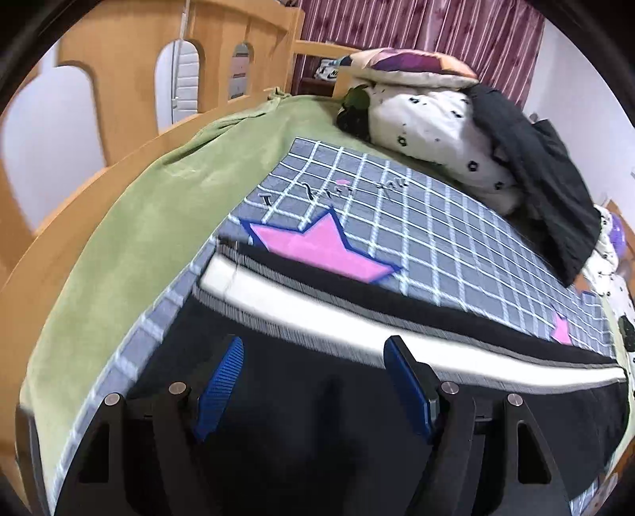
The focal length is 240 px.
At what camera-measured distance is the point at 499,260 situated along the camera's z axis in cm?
32.6

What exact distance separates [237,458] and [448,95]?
717 mm

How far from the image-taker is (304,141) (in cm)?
38.5

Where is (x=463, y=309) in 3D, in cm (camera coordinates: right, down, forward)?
(17.5, 4.0, 24.5)

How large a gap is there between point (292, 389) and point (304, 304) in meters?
0.066

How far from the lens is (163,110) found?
0.842 metres

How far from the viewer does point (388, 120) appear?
441 millimetres

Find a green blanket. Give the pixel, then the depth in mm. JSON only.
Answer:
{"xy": [131, 238], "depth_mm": 217}

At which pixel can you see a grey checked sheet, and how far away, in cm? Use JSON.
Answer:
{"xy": [417, 222], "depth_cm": 33.1}

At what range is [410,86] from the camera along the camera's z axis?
0.417 m

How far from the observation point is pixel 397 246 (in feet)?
0.946

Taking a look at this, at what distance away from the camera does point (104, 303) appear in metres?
0.161

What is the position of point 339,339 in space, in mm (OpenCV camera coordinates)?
(20, 49, 180)

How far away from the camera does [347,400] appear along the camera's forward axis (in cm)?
15.4

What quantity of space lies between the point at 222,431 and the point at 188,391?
83 millimetres

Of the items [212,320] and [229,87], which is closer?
[212,320]

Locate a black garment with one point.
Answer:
(548,171)

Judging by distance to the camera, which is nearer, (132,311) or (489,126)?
(132,311)

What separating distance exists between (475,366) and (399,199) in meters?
0.273

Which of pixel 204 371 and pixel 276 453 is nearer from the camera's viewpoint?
pixel 204 371
